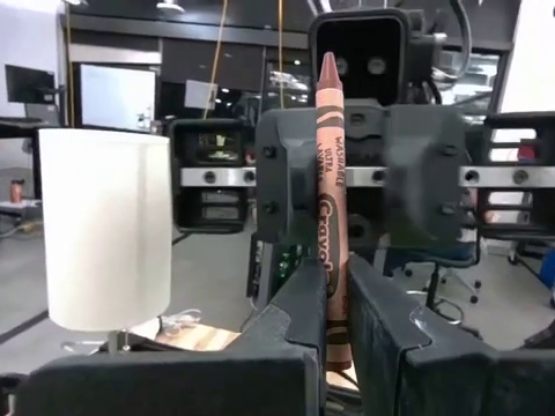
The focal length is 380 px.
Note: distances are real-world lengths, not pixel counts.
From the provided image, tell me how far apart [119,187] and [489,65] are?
159.76 inches

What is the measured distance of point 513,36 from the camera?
342.6 cm

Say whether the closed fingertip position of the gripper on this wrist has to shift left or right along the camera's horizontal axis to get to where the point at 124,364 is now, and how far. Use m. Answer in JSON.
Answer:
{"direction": "left", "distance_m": 0.032}

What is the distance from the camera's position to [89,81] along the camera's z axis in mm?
3719

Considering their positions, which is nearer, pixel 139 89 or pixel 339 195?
pixel 339 195

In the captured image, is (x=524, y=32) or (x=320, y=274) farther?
(x=524, y=32)

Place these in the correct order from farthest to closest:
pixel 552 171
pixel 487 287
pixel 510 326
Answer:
pixel 487 287 → pixel 510 326 → pixel 552 171

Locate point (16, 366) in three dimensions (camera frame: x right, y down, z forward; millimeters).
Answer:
(-1183, 724, 1760)

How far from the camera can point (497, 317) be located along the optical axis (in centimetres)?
250.2

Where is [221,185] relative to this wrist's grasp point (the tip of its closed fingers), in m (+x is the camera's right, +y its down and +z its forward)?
(-0.047, -0.032, 0.095)

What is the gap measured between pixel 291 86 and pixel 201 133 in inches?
142.10

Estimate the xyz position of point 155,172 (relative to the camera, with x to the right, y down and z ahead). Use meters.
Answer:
(-0.147, -0.043, 0.464)

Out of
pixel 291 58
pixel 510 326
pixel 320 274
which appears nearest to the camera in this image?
pixel 320 274

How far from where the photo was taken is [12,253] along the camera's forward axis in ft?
9.278

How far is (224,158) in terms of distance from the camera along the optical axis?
20.6 centimetres

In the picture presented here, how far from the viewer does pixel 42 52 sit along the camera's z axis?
369.9cm

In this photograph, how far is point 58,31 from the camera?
379.0 cm

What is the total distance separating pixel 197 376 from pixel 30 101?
3393 millimetres

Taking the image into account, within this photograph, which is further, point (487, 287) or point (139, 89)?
point (139, 89)

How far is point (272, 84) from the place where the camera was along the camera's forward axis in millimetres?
3653

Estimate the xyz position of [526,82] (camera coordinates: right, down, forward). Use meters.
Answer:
(2.399, -1.209, 3.431)

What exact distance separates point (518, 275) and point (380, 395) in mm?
4030

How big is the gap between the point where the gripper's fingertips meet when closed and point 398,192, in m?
0.079

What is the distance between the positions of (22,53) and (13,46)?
0.081 m

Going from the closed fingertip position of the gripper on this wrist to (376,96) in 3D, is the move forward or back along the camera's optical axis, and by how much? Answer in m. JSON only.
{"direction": "forward", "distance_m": 0.101}

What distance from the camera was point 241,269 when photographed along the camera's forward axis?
300.6 centimetres

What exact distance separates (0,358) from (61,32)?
128.83 inches
